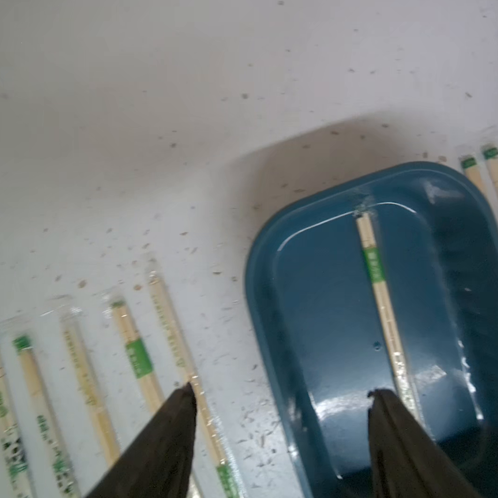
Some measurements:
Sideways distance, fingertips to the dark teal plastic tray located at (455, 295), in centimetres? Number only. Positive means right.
+13.7
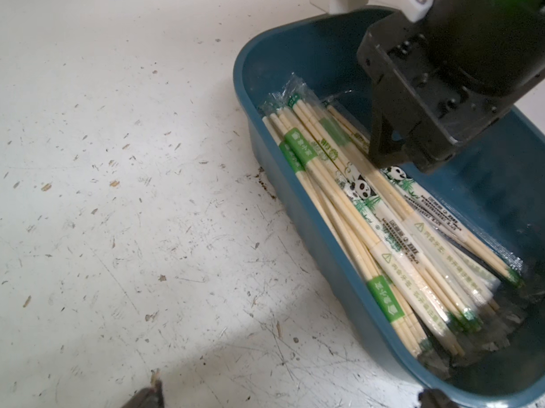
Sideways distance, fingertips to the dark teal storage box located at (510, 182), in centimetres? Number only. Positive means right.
+16.1
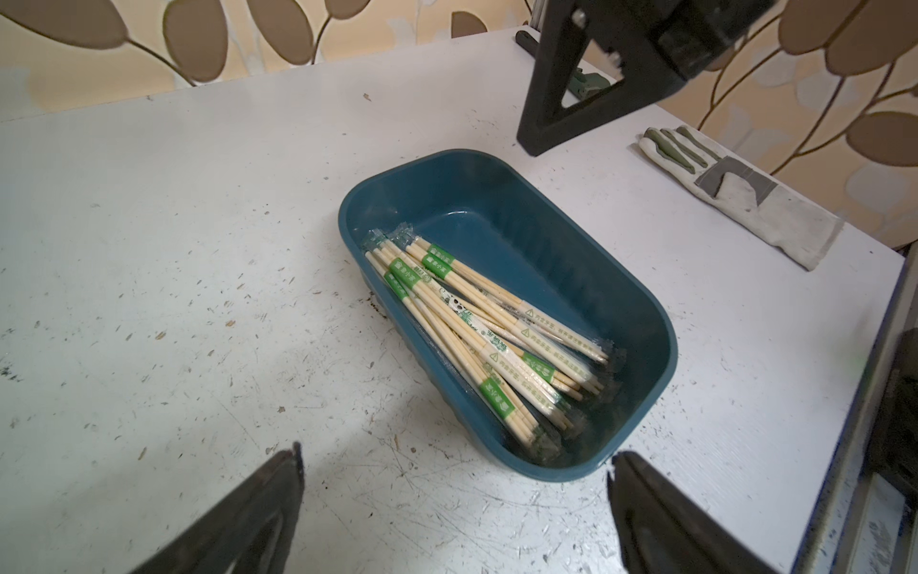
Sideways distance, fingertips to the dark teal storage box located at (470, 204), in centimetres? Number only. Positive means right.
+1.4
